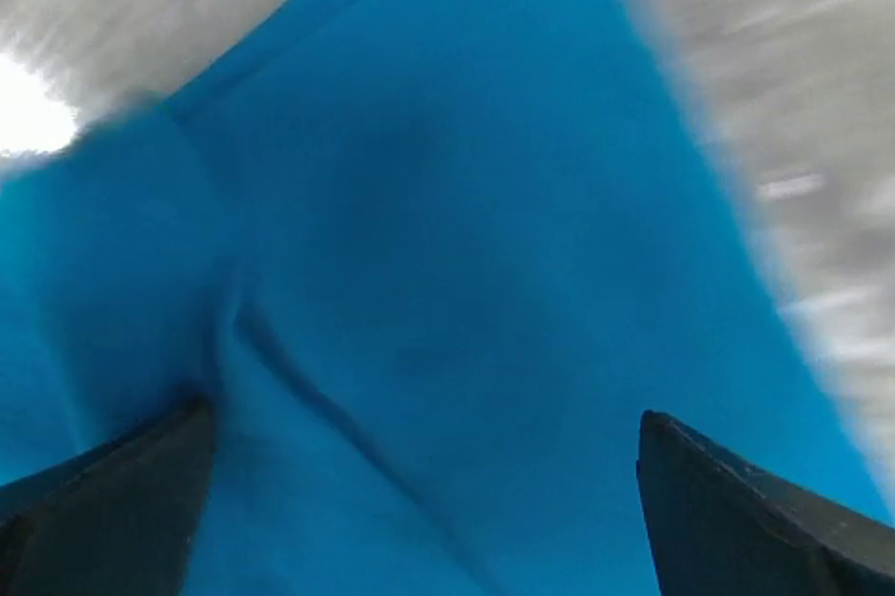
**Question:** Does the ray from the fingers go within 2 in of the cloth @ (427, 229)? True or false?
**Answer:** true

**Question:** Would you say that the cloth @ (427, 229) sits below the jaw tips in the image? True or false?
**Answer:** False.

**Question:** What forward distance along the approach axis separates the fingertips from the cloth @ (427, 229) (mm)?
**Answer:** I'd say 29 mm.

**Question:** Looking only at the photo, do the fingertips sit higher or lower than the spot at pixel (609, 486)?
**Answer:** The fingertips are higher in the photo.

